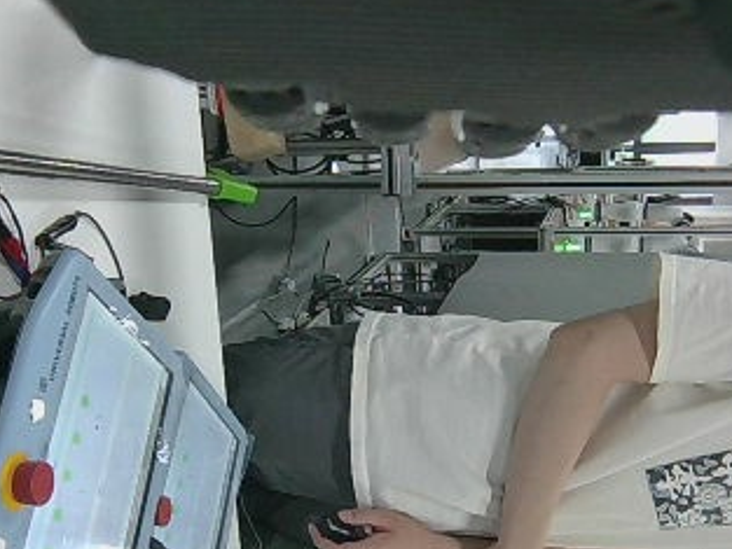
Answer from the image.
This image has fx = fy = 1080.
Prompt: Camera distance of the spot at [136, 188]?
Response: 0.996 meters.

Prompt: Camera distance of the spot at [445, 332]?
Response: 1.243 meters.

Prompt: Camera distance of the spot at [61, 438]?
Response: 0.741 meters.

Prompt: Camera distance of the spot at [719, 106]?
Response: 0.100 meters.

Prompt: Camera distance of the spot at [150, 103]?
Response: 1.055 meters.

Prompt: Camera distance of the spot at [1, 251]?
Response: 0.806 meters.

